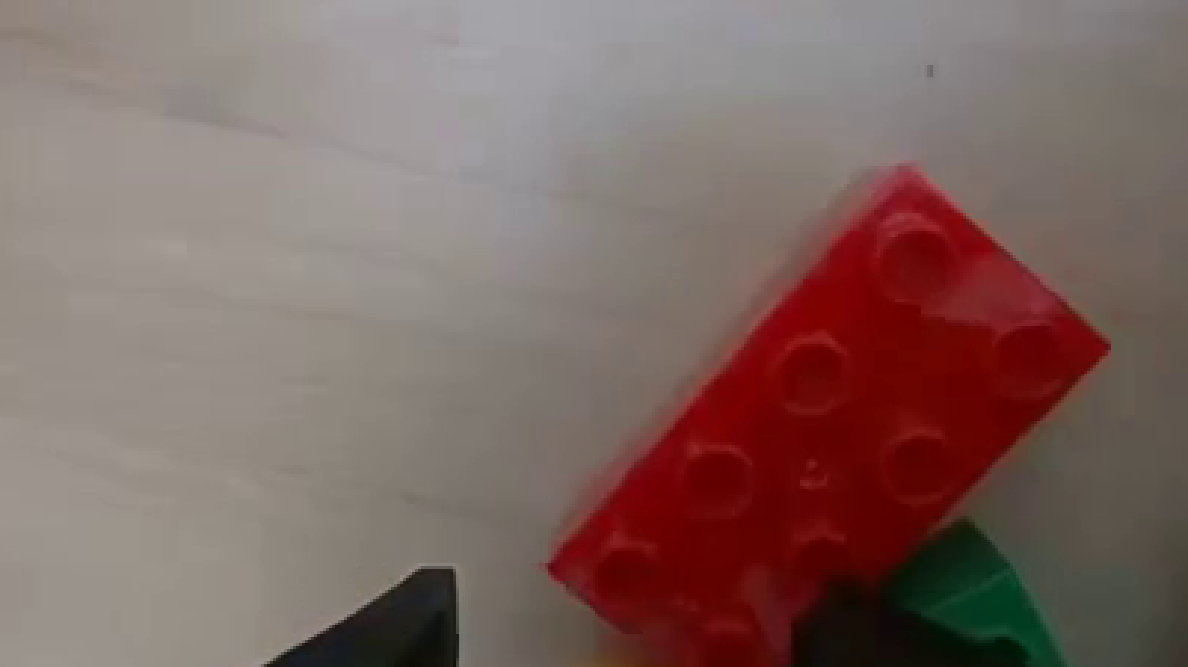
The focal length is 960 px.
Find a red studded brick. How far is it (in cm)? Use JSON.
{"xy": [825, 434], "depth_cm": 11.2}
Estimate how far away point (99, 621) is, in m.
0.157
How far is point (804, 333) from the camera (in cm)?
10.9
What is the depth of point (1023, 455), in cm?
12.9
